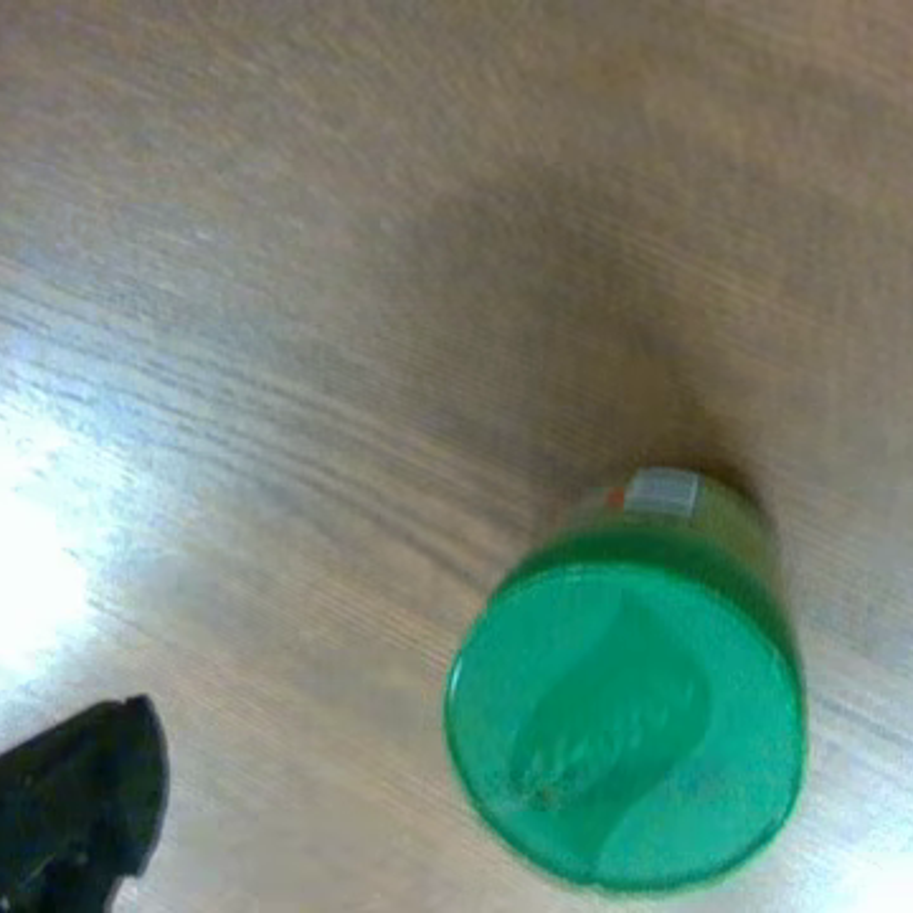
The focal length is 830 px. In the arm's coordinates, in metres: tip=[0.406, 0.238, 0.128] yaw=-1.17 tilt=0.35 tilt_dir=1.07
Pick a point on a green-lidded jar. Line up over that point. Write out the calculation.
Green-lidded jar: at (625, 686)
Where the gripper would land: (601, 606)
Offset right in the image ≈ 0.005 m
Offset up in the image ≈ -0.014 m
Image right, in the arm's axes = (cos(yaw), sin(yaw)) = (cos(-1.17), sin(-1.17)) = (0.390, -0.921)
Image up, in the arm's axes = (-sin(yaw), cos(yaw)) = (0.921, 0.390)
Move = offset right · image right + offset up · image up = 0.005 · (0.390, -0.921) + (-0.014) · (0.921, 0.390) = (-0.011, -0.010) m
New position = tip + move = (0.406, 0.238) + (-0.011, -0.010) = (0.395, 0.228) m
Distance to move = √((-0.011)² + (-0.010)²) = 0.015 m
Lined up already (within 0.02 m)? 0.015 < 0.02, so yes
